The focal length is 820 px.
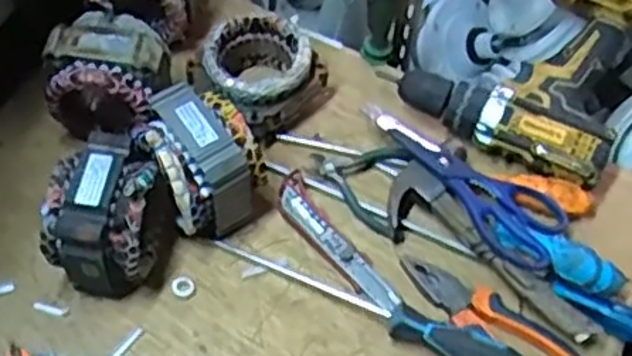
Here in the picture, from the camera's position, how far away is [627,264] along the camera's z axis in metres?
0.759

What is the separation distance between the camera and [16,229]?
713 millimetres

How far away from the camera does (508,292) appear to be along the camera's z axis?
0.707 m

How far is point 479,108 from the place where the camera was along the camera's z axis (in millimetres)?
746

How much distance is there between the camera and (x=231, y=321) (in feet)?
2.268

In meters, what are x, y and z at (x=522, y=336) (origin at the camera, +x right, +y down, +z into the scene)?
(0.168, 0.129, 0.692)

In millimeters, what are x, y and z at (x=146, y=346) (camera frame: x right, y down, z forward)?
(-140, 139, 672)

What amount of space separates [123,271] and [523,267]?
0.329m

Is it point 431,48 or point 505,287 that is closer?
point 505,287

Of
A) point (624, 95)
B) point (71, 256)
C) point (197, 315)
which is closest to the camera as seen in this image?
point (71, 256)

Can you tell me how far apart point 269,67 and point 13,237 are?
29.9cm

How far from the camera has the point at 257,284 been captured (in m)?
0.707

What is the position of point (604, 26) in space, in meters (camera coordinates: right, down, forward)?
(0.259, -0.137, 0.762)

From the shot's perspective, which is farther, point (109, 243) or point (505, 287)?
point (505, 287)

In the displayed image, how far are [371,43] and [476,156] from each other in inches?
6.13

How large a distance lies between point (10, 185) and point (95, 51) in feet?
0.492

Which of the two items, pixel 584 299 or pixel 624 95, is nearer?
pixel 584 299

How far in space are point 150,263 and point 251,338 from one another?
0.107 meters

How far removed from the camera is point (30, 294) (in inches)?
27.05

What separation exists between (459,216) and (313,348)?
0.170 m

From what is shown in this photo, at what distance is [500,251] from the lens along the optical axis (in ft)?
2.321

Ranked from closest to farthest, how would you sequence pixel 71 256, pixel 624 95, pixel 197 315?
pixel 71 256
pixel 197 315
pixel 624 95

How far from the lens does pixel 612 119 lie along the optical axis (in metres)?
0.883
